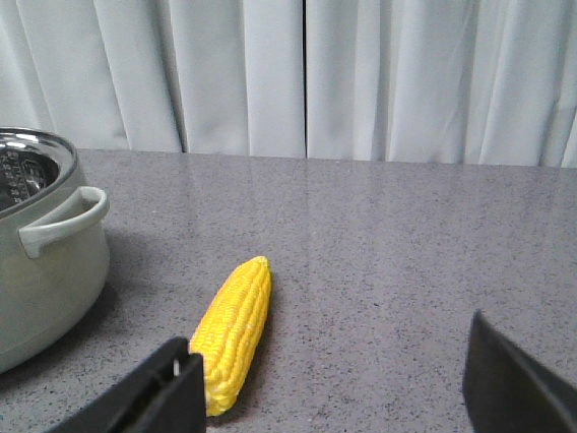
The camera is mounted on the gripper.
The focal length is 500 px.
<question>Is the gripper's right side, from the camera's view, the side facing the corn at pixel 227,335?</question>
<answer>no</answer>
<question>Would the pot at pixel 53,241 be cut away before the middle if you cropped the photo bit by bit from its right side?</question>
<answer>no</answer>
